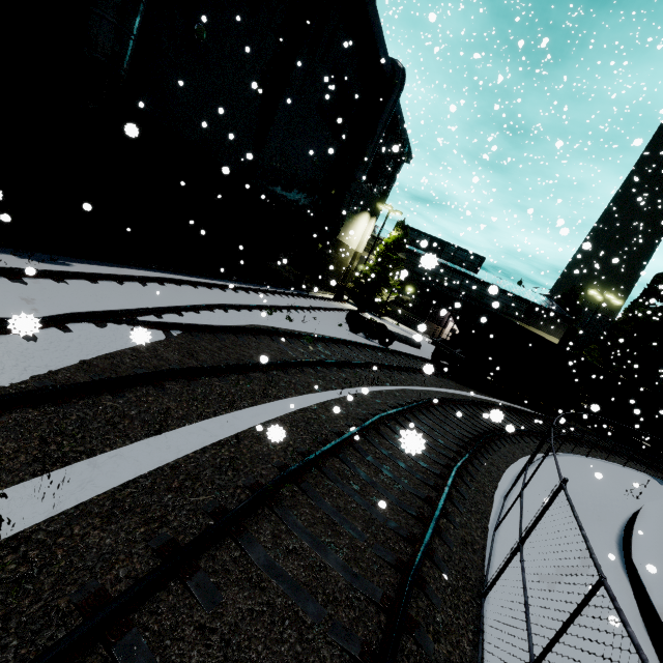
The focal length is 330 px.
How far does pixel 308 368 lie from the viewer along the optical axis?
10.1 meters

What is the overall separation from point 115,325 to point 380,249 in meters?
29.3

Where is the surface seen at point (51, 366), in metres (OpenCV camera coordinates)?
(-4.33, 0.54, 5.12)

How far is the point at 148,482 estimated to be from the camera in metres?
4.11

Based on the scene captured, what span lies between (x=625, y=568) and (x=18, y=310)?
14135 millimetres

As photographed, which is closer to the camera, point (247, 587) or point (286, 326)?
point (247, 587)

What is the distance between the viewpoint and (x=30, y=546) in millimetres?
2959

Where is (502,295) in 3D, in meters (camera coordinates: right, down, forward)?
(17.36, -3.62, 33.56)

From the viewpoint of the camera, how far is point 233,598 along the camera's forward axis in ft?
10.6

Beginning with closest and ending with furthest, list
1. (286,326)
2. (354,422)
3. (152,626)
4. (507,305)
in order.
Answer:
(152,626), (354,422), (286,326), (507,305)

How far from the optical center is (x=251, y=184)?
1596 cm

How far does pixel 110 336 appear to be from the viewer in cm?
662

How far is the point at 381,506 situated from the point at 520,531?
2.12 m

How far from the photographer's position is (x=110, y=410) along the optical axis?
15.9ft

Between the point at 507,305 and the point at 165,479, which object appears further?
the point at 507,305

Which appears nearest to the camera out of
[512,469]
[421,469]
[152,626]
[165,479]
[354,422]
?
[152,626]

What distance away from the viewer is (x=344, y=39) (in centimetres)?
1759

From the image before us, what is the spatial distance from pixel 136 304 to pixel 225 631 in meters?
7.75

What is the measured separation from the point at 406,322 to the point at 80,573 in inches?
1404

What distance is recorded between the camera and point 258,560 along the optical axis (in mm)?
3684

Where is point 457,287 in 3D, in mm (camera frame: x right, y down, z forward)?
(13277, -4644, 34969)

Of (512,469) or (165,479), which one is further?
(512,469)

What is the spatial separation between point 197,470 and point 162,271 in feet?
37.0
